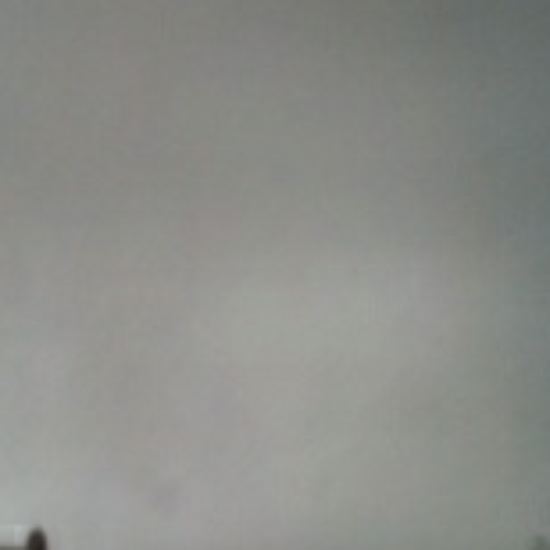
(1) What is the distance between the camera and the point at column 401, row 155?
Solution: 13.3 centimetres.
(2) does the camera sit more than 10 centimetres from the point at column 183, row 523
Solution: Yep.
(3) hey which is further back, the point at column 69, row 244 or the point at column 498, row 491
Solution: The point at column 498, row 491.
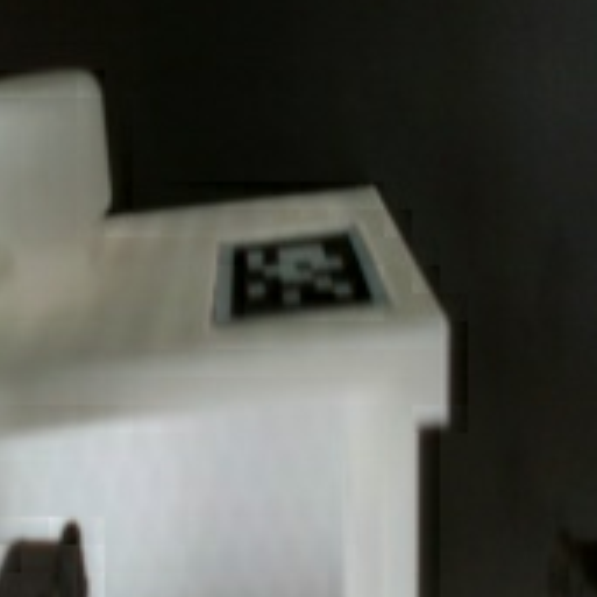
(4) What is the distance between the camera and the point at column 246, row 288?
Solution: 8.5 centimetres.
(5) does the camera sit more than 4.3 centimetres from the point at column 389, row 448
Solution: Yep.
(6) hey which is further back, the point at column 12, row 96 or the point at column 455, row 172
Solution: The point at column 455, row 172.
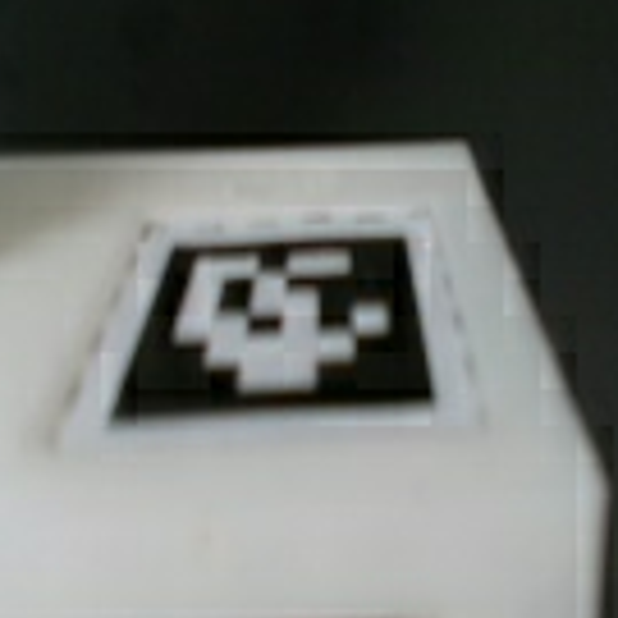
(7) What is the distance between the camera and the point at column 75, row 38?
Solution: 12.6 centimetres.
(8) does the camera sit more than 20 centimetres from the point at column 515, row 52
Solution: Nope.
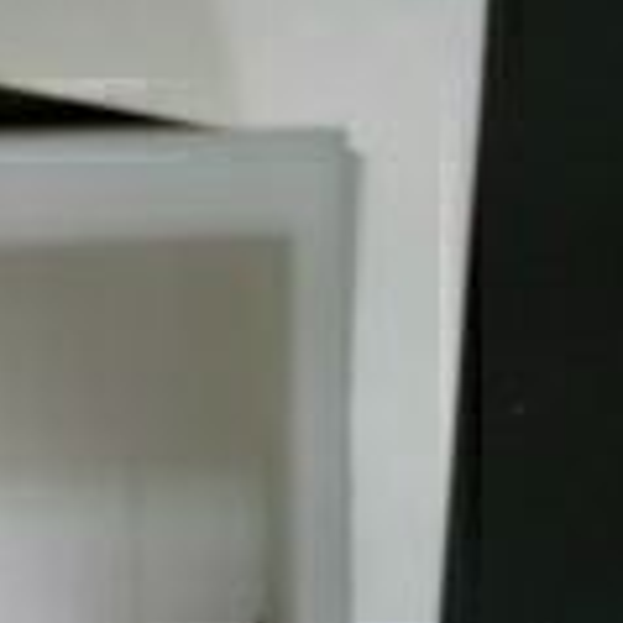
(9) What is the distance between the camera and the point at column 463, row 91?
Solution: 15.3 centimetres.
(10) does the camera sit more than 30 centimetres from the point at column 499, row 70
Solution: Nope.
